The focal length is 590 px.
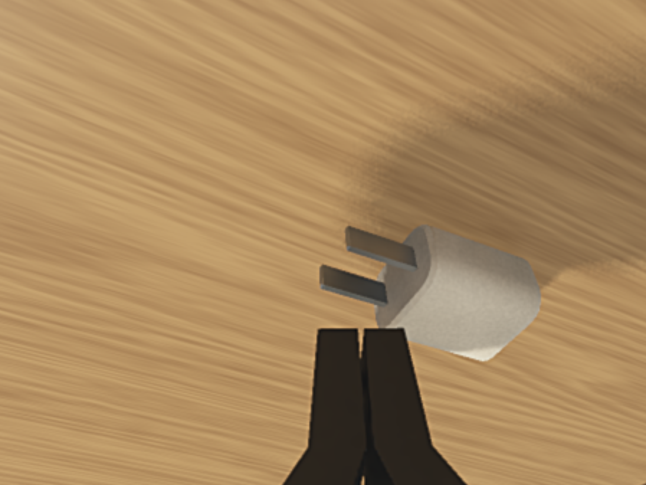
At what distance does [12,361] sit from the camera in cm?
16.4

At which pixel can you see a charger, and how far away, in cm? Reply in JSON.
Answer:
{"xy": [442, 289], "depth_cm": 12.1}

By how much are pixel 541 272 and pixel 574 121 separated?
0.043m

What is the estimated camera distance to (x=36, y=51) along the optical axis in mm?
102

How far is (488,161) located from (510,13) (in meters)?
0.031

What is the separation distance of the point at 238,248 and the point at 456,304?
5.1 cm

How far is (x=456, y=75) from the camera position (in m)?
0.108

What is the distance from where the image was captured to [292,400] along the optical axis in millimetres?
183

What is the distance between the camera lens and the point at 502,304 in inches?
4.96

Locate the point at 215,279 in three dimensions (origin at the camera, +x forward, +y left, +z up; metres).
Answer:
(0.144, 0.026, -0.009)

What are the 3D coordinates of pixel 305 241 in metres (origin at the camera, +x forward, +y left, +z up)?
(0.136, 0.004, 0.000)

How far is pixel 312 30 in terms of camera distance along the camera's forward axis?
3.99 inches

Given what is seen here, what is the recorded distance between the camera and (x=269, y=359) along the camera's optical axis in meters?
0.167

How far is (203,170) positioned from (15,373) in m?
0.095

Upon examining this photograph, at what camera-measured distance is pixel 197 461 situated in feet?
0.683
